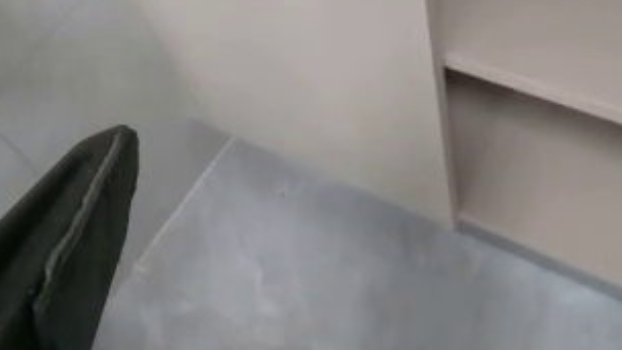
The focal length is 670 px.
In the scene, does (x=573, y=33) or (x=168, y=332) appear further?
(x=168, y=332)

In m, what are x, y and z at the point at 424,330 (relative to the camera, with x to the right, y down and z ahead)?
(0.148, 0.202, 0.870)

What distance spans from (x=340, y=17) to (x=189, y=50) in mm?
294

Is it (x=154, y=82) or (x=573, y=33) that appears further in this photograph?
(x=154, y=82)

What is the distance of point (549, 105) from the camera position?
33.22 inches

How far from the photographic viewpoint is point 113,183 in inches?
4.27

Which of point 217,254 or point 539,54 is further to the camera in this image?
point 217,254

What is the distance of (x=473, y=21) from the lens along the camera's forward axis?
1.949ft

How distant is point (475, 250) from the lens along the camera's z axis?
2.967 ft

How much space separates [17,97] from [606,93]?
606mm

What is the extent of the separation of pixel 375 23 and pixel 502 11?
0.128 m

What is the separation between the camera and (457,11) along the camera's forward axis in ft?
1.982

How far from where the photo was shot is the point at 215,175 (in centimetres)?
107.2

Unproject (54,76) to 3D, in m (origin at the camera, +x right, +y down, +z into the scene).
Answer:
(-0.294, -0.113, 0.784)

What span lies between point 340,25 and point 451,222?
1.058 ft

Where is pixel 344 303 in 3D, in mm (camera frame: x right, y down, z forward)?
(46, 175, 915)

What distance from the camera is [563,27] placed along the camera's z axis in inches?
22.42

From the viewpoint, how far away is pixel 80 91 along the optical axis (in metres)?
0.822

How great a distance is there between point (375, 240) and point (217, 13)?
409mm

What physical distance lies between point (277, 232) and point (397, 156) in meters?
0.309

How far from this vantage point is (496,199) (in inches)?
31.77
